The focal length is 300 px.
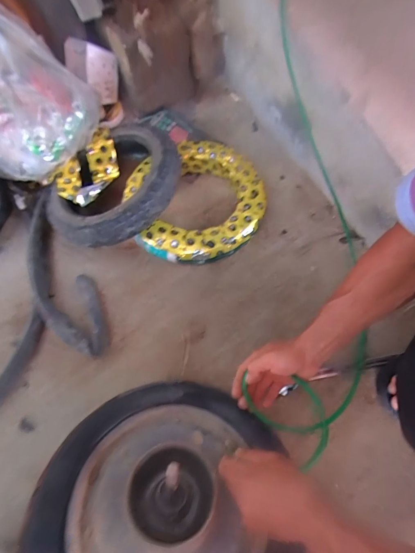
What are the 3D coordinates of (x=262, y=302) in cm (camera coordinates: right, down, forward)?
(13.0, 6.0, 69.6)

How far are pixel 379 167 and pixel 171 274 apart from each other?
0.515 m

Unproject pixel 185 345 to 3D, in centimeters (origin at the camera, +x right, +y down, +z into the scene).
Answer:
(-4.8, 15.1, 65.0)

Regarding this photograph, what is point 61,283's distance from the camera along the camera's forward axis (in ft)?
2.422

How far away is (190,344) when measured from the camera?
2.134 ft

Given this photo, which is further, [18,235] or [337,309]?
[18,235]

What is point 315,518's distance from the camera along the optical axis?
0.333 meters

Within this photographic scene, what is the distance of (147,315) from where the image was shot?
0.695m

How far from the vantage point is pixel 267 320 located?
673 millimetres

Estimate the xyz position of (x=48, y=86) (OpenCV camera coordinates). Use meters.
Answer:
(-0.375, -0.448, 0.697)

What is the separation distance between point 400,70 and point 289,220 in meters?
0.423

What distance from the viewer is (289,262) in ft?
2.447

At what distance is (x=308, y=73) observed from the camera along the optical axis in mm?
741

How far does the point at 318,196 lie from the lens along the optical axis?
2.736ft

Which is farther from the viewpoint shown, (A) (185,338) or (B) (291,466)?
(A) (185,338)

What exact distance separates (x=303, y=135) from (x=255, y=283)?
1.460 ft

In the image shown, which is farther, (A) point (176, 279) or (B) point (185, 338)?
(A) point (176, 279)

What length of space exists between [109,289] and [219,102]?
69.2 cm

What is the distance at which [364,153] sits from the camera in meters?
0.679

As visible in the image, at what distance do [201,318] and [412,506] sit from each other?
0.499 m

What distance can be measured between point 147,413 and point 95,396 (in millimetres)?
159

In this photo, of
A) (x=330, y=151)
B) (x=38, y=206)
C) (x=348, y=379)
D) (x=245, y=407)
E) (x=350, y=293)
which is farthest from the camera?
(x=38, y=206)

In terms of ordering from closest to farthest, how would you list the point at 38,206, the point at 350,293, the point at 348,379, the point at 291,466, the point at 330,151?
1. the point at 291,466
2. the point at 350,293
3. the point at 348,379
4. the point at 330,151
5. the point at 38,206
